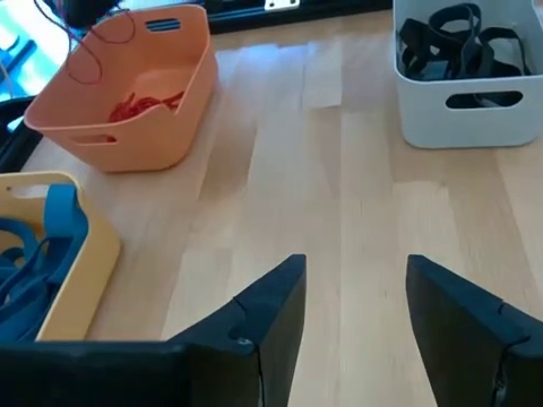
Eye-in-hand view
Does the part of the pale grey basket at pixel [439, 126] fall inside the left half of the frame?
no
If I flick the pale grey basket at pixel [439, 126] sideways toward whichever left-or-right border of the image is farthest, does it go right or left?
left
